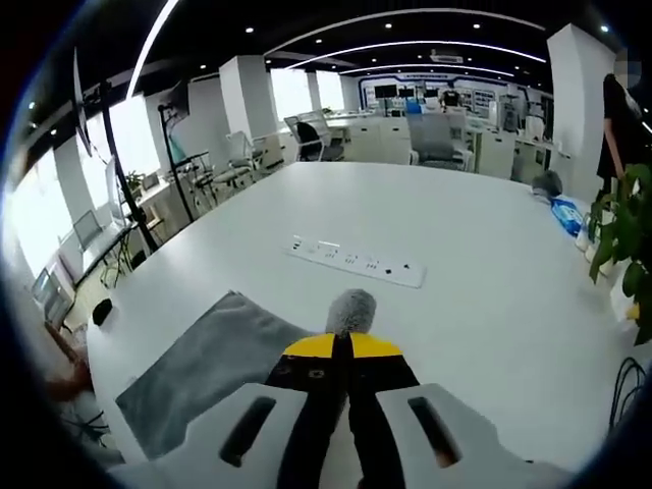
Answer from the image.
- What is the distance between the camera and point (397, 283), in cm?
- approximately 32.5 cm
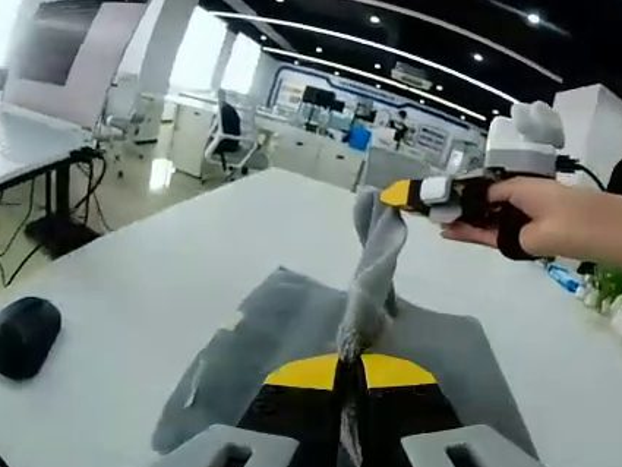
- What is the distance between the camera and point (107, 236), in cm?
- approximately 39.8 cm
